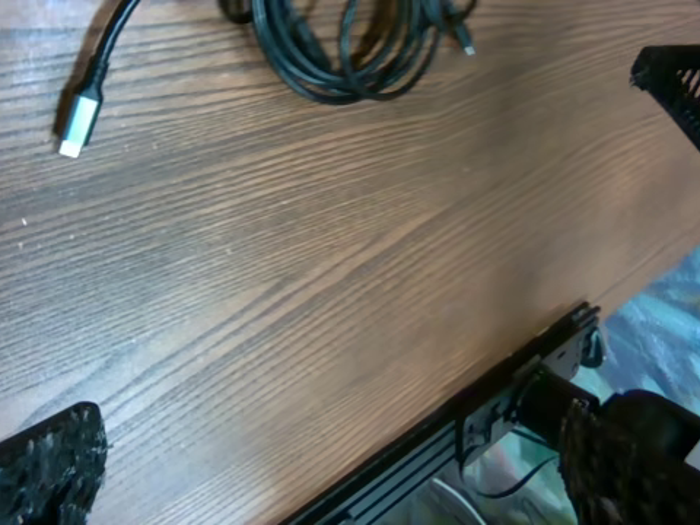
**Judging by depth only, is the point at [639, 107] nearer to the viewer than the point at [44, 490]?**
No

**Give the 3D distance separating the point at [521, 181] and the point at [639, 107].**
About 7.8 inches

**Please identify which of the point at [410, 298] and the point at [190, 271] is nearest the camera.**
The point at [190, 271]

**Find the distance between the point at [576, 244] and the camera.**
About 20.2 inches

**Length of the straight line joining the point at [576, 244] and the point at [44, 490]?**
About 20.9 inches

**Identify the one closer to the camera: the point at [521, 181] or the point at [251, 110].**
The point at [251, 110]

